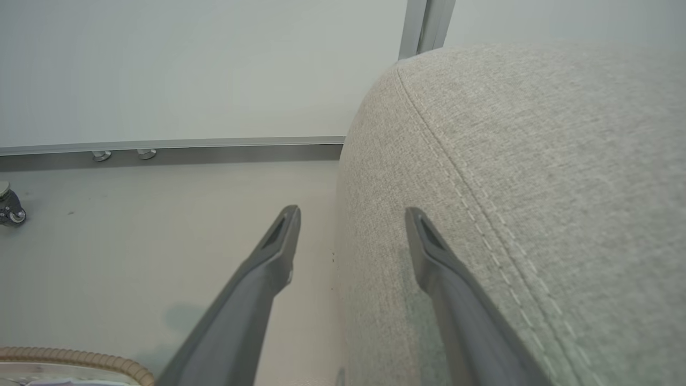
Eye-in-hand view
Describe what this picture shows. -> A gripper's two dark grey fingers reach toward a rounded, light grey-beige fabric-covered object with stitched seams, with a pale floor and a white panel behind it.
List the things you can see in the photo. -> Two gripper fingers, a stitched fabric-covered object, a pale floor, a white panel, a caster wheel and part of a rope-like tan rim.
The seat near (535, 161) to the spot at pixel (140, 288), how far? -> 529 mm.
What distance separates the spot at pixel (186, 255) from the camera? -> 458 mm.
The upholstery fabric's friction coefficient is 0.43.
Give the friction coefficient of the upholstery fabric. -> 0.43
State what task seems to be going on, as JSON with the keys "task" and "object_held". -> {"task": "unclear; the open gripper is near a fabric-covered piece", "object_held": null}
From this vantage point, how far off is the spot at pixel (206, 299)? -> 407 mm.
